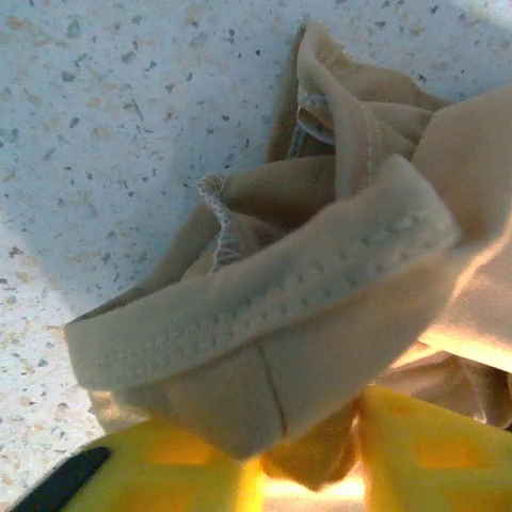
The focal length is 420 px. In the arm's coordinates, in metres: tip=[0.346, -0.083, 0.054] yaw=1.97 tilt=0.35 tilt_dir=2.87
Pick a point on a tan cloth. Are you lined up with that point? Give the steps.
Tan cloth: pixel (443, 229)
Spot straight below the gripper: (312, 407)
Offset right in the image: about 0.016 m
Offset up in the image: about 0.043 m
Image right, in the arm's axes = (cos(yaw), sin(yaw)) = (cos(1.97), sin(1.97)) = (-0.389, 0.921)
Image up, in the arm's axes = (-sin(yaw), cos(yaw)) = (-0.921, -0.389)
Move = offset right * image right + offset up * image up = 0.016 * (-0.389, 0.921) + 0.043 * (-0.921, -0.389) = (-0.046, -0.002) m
New position = tip + move = (0.346, -0.083) + (-0.046, -0.002) = (0.300, -0.085) m
Length of the move = sqrt((-0.046)^2 + (-0.002)^2) = 0.046 m
Lined up (within 0.02 m)? 0.046 >= 0.02, so no
